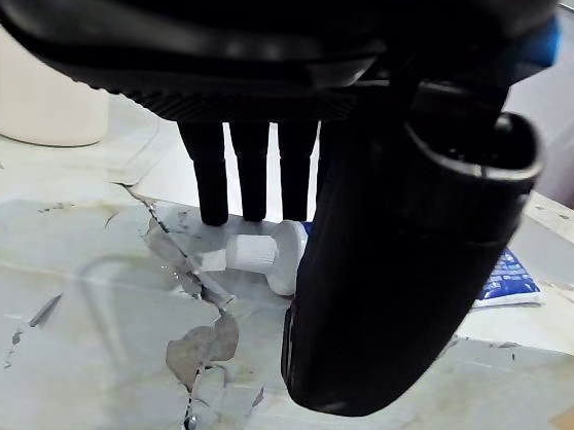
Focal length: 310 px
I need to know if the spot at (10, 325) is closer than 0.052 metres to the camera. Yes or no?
No.
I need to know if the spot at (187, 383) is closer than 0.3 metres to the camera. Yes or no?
Yes.
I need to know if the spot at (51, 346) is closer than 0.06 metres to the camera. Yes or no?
No.
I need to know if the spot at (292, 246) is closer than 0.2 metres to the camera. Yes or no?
Yes.
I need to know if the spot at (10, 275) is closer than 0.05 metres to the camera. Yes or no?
No.
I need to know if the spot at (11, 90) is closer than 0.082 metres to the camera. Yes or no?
No.
